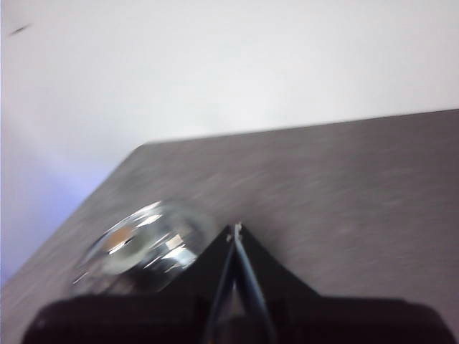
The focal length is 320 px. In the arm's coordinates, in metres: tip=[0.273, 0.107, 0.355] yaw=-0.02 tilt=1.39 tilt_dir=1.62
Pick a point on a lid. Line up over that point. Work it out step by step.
Lid: pixel (140, 244)
Where the gripper would land: below the picture
Error right in the picture ≈ -0.188 m
Error up in the picture ≈ 0.212 m
Picture right, in the arm's axes = (cos(yaw), sin(yaw)) = (cos(-0.02), sin(-0.02)) = (1.000, -0.020)
Picture up, in the arm's axes = (-sin(yaw), cos(yaw)) = (0.020, 1.000)
Move = error right × picture right + error up × picture up = -0.188 × (1.000, -0.020) + 0.212 × (0.020, 1.000) = (-0.184, 0.216) m
Target = tip + move = (0.273, 0.107) + (-0.184, 0.216) = (0.089, 0.323) m
Distance to move = √((-0.184)² + 0.216²) = 0.284 m
Lined up before moving (within 0.02 m)? 0.284 ≥ 0.02, so no
